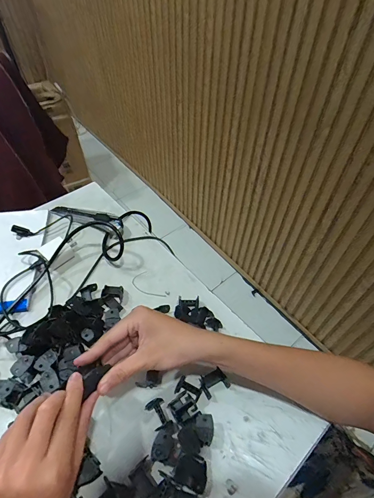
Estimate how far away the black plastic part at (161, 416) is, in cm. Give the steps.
Edge pixels: (157, 397), (173, 432)
Actual size ≈ 4.6 cm
Size in pixels = sqrt((173 - 157)^2 + (432 - 397)^2) = 38 px
Focal length ≈ 300 px
Distance from the camera = focal length * actual size / size in pixels = 300 * 4.6 / 38 = 36.3 cm
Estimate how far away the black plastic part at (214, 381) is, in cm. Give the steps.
Edge pixels: (201, 390), (226, 375)
Actual size ≈ 3.7 cm
Size in pixels = sqrt((226 - 201)^2 + (390 - 375)^2) = 29 px
Distance from the camera = focal length * actual size / size in pixels = 300 * 3.7 / 29 = 38.3 cm
